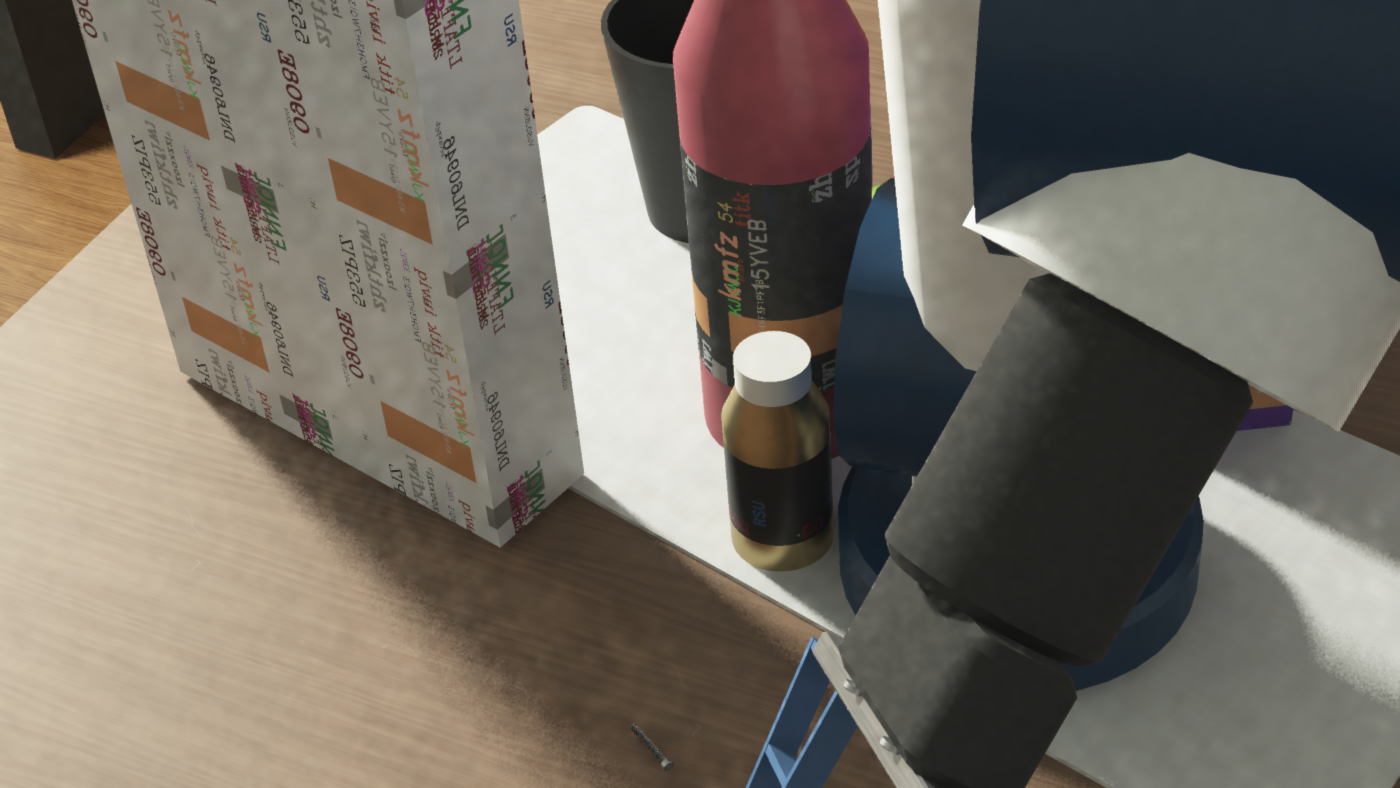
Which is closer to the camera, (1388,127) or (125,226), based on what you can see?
(1388,127)

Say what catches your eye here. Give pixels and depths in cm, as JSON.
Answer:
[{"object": "bolt", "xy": [652, 748], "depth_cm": 84.9}]

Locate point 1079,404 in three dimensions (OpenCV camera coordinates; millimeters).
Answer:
(72, 2, 425)

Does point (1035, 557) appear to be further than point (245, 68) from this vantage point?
No

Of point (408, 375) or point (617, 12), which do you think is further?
point (617, 12)

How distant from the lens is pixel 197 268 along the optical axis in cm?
96.6

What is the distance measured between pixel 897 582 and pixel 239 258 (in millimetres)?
533

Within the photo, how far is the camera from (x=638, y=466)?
96.8 centimetres

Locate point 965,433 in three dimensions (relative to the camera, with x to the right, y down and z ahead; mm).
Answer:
(52, 8, 439)

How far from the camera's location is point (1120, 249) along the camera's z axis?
40.8 cm

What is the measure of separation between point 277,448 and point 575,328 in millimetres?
148

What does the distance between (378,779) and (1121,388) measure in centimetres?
49.6

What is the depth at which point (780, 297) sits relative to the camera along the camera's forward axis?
0.899 meters

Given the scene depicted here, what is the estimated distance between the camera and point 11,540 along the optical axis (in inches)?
37.90

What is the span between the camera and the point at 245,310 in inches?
37.79

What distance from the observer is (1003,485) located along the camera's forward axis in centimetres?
42.9

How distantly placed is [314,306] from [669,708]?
0.222 metres

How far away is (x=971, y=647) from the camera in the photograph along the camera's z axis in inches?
16.54
